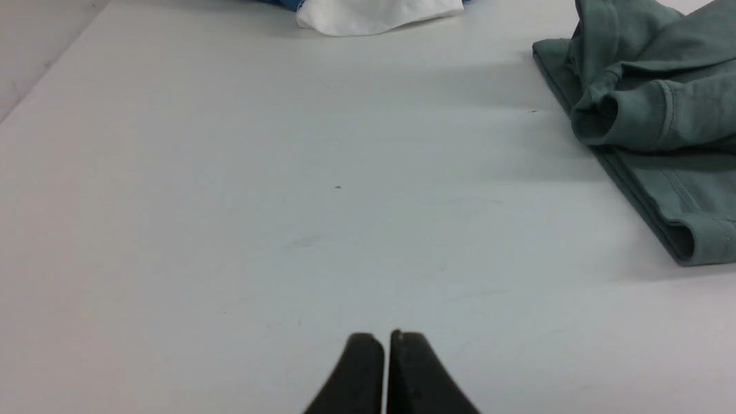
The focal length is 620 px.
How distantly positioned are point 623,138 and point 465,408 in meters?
0.294

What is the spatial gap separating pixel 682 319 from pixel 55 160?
392 millimetres

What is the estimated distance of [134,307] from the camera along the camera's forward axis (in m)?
0.314

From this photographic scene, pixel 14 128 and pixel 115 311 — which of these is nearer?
pixel 115 311

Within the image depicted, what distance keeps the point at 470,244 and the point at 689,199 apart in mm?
115

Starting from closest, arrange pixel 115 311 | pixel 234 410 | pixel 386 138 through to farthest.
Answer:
pixel 234 410
pixel 115 311
pixel 386 138

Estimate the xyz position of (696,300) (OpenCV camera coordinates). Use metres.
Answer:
(0.148, 0.042, 0.280)

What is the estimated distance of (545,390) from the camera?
0.831ft

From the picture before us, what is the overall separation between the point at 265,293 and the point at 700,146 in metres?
0.256

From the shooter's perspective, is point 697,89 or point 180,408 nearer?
point 180,408

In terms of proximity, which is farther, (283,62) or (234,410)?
(283,62)

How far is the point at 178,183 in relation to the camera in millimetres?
394

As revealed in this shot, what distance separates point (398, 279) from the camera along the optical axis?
309mm

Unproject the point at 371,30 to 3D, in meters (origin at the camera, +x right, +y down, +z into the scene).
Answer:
(0.003, -0.151, 0.538)

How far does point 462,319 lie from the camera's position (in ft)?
0.938

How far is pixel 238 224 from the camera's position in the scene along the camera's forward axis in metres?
0.356

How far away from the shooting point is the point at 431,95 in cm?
44.6

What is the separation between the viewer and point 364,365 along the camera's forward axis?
99mm

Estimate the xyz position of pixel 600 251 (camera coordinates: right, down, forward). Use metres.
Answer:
(0.116, 0.022, 0.310)

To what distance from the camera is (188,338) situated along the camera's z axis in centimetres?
29.4

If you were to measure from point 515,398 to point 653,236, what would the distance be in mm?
122

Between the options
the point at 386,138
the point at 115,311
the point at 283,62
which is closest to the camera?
the point at 115,311

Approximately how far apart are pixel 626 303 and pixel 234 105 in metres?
0.306
